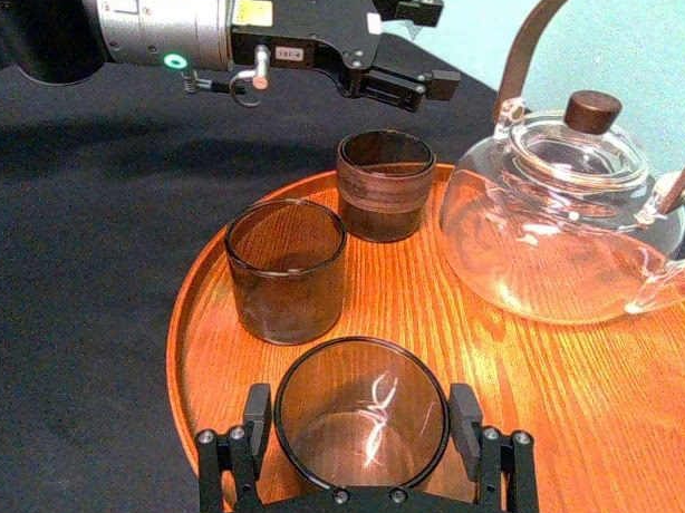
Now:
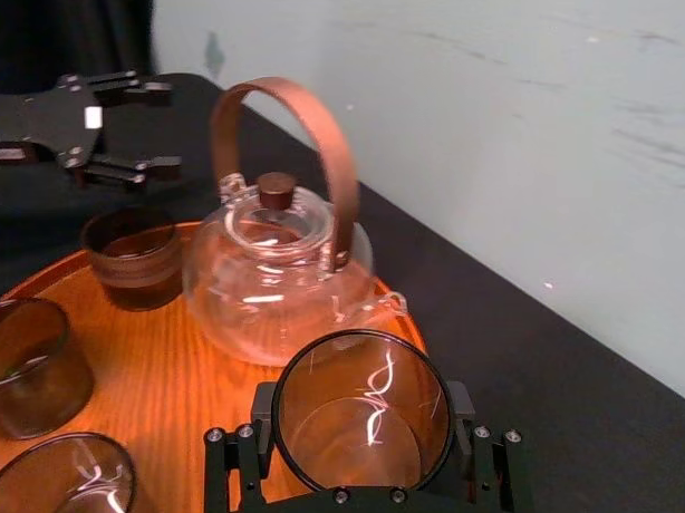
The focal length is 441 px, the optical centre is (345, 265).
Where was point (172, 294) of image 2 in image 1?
[410, 231]
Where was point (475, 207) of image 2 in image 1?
out of view
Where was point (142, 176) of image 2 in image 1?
[422, 88]
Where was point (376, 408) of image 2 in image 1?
out of view
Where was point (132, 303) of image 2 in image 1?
[371, 232]
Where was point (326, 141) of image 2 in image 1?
out of view
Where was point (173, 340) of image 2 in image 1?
[415, 276]
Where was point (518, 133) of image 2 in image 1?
out of view
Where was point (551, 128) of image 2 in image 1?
out of view
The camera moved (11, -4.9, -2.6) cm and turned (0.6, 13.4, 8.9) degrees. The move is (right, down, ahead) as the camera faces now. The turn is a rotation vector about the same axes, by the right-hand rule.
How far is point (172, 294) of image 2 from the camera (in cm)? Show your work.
Match in image 1: (410, 231)
Lens distortion: small
Without the rotation = (410, 231) rotated by (-0.6, -13.4, -8.9) degrees = (301, 234)
Shift in x = 301 - 172 = 129 px
Pixels from centre = 301 - 345 = -44 px
Depth = (focal length * move right - pixels from centre * move ahead) / shift = (441 * 11 - (-44) * (-2.6)) / 129 = (4851 - 114.4) / 129 = 4736.6 / 129 = 36.7 cm
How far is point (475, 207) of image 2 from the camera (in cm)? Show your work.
Match in image 1: out of view, so can't triangulate
Estimated depth ~ 43.0 cm
